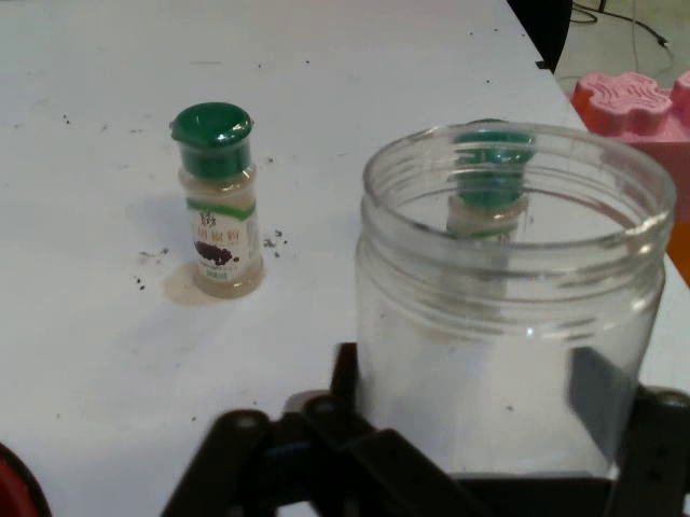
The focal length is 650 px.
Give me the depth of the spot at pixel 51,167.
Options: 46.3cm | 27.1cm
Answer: 46.3cm
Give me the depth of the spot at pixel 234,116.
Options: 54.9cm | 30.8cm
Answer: 30.8cm
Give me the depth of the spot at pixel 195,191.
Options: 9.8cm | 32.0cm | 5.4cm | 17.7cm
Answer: 32.0cm
